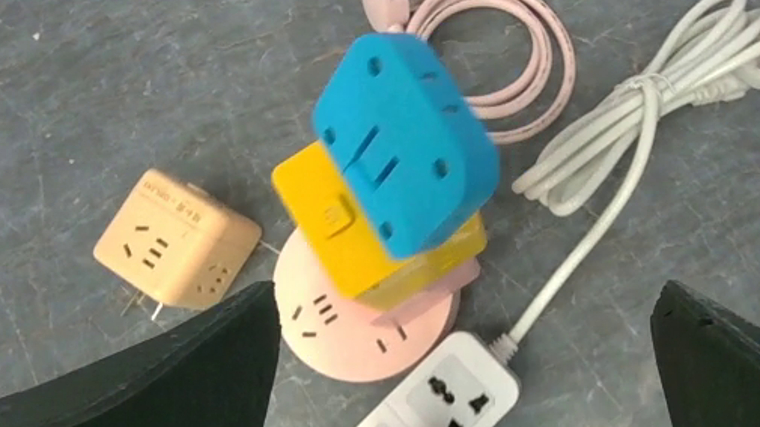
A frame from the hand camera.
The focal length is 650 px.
Must the small white strip at (444, 402) travel right to line up horizontally with the gripper, which stays where it is? -> Yep.
Hey, if I nudge the gripper 9 cm forward, are the fingertips going to end up short of the small white strip at (444, 402)? -> Nope.
